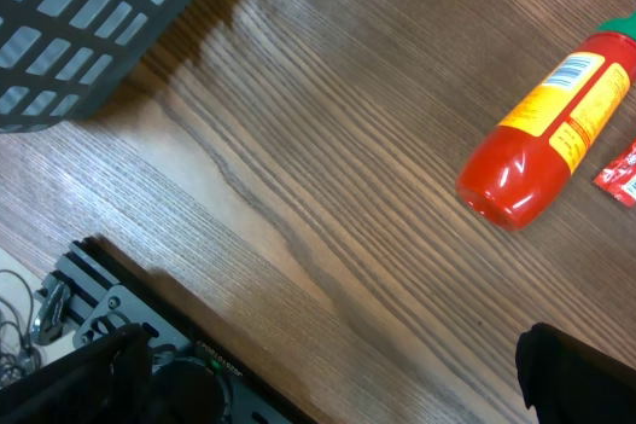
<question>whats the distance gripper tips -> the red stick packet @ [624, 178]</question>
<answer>29.3 centimeters</answer>
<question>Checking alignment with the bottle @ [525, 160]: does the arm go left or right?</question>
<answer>Right</answer>
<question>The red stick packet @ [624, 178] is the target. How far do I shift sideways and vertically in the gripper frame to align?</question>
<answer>Right 21.2 centimeters; down 3.5 centimeters</answer>
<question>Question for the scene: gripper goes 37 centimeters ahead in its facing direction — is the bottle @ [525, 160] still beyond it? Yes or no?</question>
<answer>No</answer>
